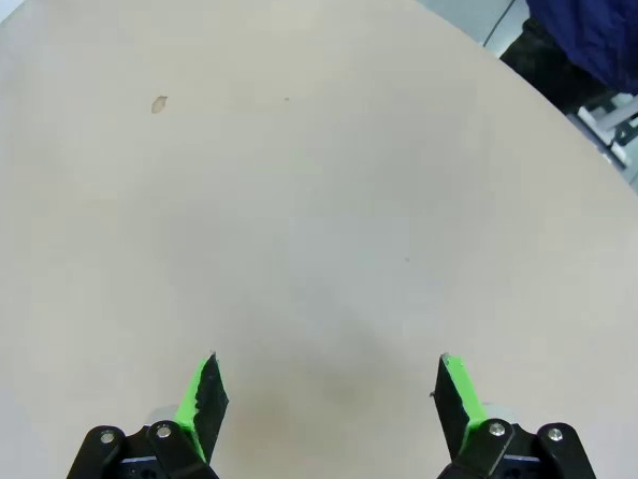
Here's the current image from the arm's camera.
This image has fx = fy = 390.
the surface at [80, 183] z distance from camera - 25 centimeters.
measured distance the surface at [80, 183] to the surface at [25, 51] - 17 centimeters.
line length the surface at [542, 335] to the surface at [358, 323] - 15 centimeters.
depth to the surface at [47, 242] - 24 centimeters.
dist the surface at [47, 242] to the surface at [33, 107] - 12 centimeters.
